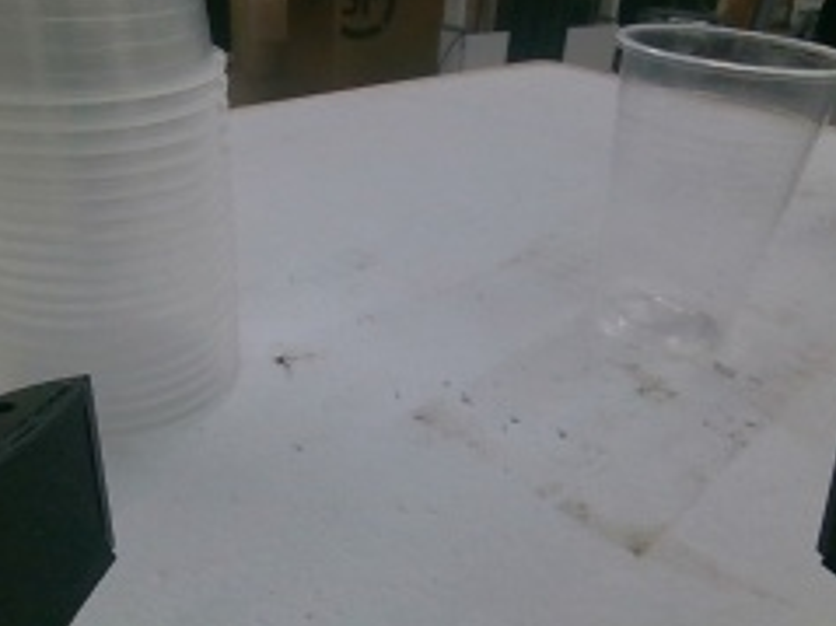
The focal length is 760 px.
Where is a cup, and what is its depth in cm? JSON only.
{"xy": [725, 96], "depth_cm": 20.9}
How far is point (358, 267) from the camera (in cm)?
30.1
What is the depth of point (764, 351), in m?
0.269
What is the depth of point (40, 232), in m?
0.170
